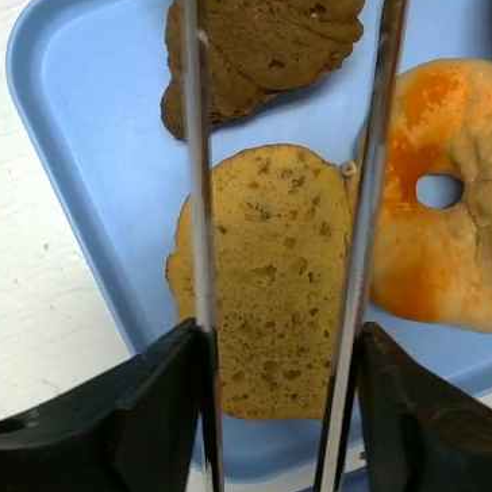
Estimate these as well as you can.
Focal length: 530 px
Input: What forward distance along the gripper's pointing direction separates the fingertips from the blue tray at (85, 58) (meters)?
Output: 0.12m
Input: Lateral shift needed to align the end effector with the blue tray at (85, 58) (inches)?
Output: left by 3in
